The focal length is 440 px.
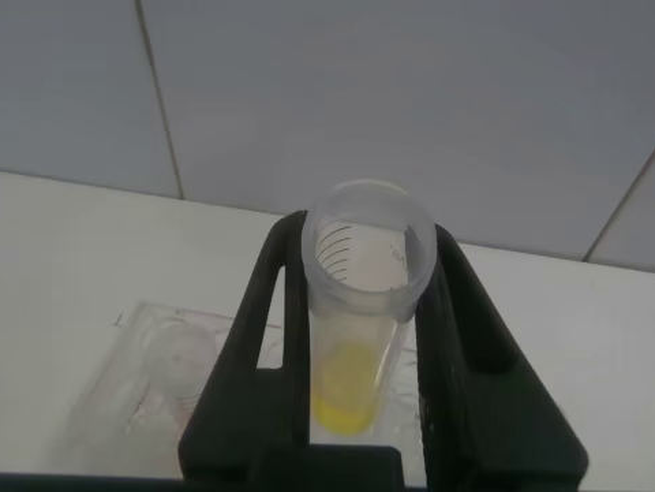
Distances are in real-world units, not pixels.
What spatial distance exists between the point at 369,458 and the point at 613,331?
0.373 m

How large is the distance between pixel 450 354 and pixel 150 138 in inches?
15.63

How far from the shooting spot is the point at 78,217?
1.424 ft

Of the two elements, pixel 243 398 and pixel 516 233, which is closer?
pixel 243 398

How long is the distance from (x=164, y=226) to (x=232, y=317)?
0.442ft

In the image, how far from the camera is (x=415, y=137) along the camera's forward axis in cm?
36.2

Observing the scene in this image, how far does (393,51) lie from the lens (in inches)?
12.52

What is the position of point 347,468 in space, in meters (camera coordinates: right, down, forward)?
(0.003, 0.032, 0.063)

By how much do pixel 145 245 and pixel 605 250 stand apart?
422 mm

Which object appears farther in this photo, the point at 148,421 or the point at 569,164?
the point at 569,164

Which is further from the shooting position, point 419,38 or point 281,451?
point 419,38

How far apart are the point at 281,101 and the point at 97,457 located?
0.286 meters

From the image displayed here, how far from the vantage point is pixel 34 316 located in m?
0.349

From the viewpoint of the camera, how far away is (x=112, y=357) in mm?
326

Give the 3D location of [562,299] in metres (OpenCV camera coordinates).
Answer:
(0.202, 0.046, 0.380)

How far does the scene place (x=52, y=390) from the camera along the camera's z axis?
0.305m

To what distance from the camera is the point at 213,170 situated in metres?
0.423

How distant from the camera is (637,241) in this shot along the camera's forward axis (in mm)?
389

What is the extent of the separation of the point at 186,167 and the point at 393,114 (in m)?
0.205

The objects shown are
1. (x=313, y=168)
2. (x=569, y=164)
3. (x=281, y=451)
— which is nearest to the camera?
(x=281, y=451)

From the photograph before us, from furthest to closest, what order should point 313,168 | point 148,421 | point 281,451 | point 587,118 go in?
point 313,168 → point 587,118 → point 148,421 → point 281,451

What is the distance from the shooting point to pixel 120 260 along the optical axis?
397mm

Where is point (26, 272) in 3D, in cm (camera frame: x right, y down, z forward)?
(-26.4, 2.3, 38.2)
